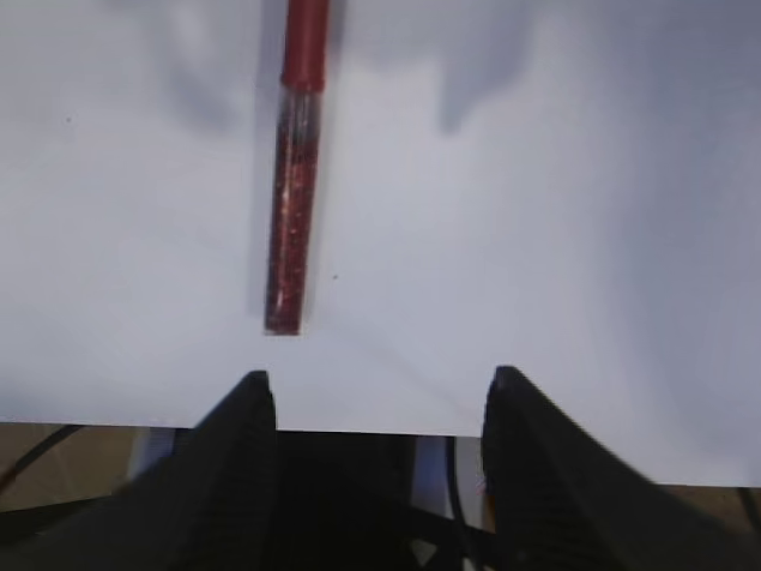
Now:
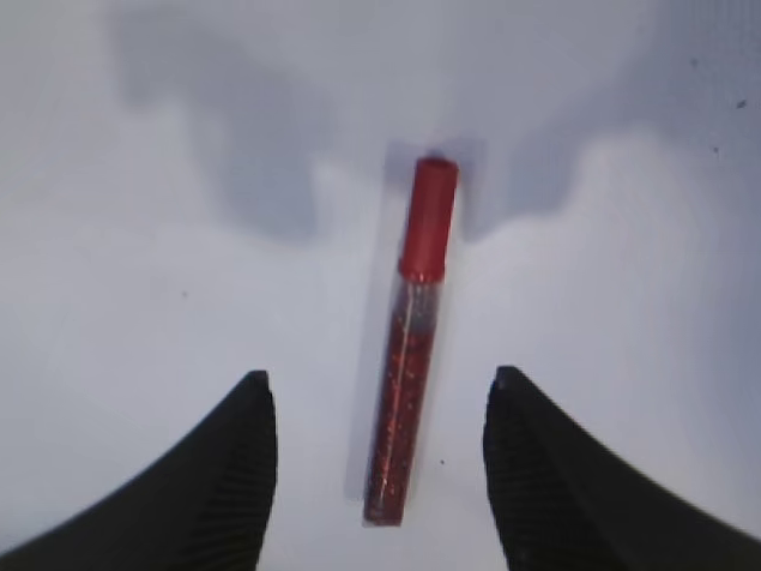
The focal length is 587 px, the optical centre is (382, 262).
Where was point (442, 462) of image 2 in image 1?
[336, 277]
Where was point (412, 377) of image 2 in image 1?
[299, 186]
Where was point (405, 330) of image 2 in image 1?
[289, 140]
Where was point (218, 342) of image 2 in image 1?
[119, 164]
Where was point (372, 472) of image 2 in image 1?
[269, 283]
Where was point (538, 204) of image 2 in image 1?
[406, 20]
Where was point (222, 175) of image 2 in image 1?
out of view
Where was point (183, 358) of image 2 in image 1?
[86, 181]
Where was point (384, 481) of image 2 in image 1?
[280, 290]
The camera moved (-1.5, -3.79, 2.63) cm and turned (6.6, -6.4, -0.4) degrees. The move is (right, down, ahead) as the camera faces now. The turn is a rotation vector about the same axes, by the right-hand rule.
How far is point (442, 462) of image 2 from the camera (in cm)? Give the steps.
Same point in image 1: (336, 277)
Lens distortion: small
Corrected for the turn = (336, 277) rotated by (-6.6, 6.4, 0.4) degrees = (401, 345)
Parallax in y = 345 − 462 = -117 px
Pixels from centre = 345 − 262 = 83 px
Depth = (focal length × move down − pixels from centre × move ahead) / parallax = (587 × (-3.79) − 83 × 2.63) / (-117) = (-2224.73 − 218.29) / (-117) = -2443.02 / (-117) = 20.9 cm
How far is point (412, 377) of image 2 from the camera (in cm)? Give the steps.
Same point in image 1: (299, 186)
Lens distortion: small
Corrected for the turn = (299, 186) rotated by (-6.6, 6.4, 0.4) degrees = (366, 254)
Parallax in y = 254 − 377 = -123 px
Pixels from centre = 254 − 262 = -8 px
Depth = (focal length × move down − pixels from centre × move ahead) / parallax = (587 × (-3.79) − (-8) × 2.63) / (-123) = (-2224.73 − (-21.04)) / (-123) = -2203.69 / (-123) = 17.9 cm
